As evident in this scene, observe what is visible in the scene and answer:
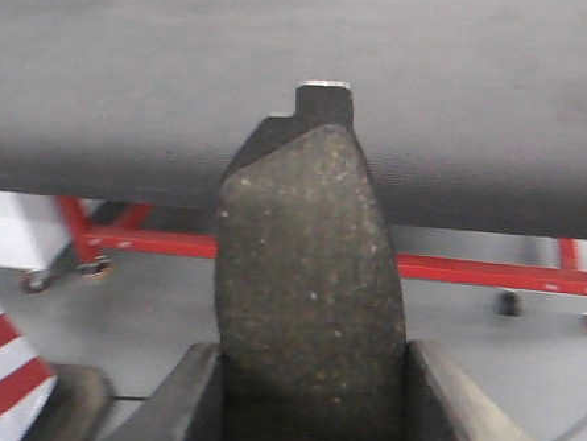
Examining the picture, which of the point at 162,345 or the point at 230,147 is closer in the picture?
the point at 230,147

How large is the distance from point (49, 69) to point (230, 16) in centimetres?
27.1

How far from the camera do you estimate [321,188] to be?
0.114 metres

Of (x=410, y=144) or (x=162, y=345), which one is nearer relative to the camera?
(x=410, y=144)

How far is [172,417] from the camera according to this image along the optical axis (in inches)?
3.58

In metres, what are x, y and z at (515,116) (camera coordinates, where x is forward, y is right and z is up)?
(0.676, 0.231, 0.108)

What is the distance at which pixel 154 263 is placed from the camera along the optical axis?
1749 mm

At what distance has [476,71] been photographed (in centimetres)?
76.6

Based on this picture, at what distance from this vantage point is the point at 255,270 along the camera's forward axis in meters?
0.114

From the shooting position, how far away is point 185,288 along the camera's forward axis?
1.650m

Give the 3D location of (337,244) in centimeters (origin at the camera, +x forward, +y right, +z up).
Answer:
(11.3, 0.8, -0.4)

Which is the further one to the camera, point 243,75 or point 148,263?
point 148,263

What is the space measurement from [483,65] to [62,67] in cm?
54.5

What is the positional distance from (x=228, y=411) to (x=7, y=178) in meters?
0.731

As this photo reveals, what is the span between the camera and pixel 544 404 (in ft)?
4.166

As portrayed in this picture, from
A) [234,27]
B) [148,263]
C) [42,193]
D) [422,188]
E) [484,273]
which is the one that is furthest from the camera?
[148,263]

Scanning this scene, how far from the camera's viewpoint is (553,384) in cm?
130.7

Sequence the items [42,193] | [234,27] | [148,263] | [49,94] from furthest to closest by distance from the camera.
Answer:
[148,263], [234,27], [49,94], [42,193]

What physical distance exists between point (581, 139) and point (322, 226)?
59.2 centimetres

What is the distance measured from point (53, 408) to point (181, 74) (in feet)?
2.677

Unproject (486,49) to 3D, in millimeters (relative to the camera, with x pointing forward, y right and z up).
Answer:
(814, 241, 214)

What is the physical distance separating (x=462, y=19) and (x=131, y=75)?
45.3 centimetres

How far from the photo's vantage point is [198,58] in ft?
2.852
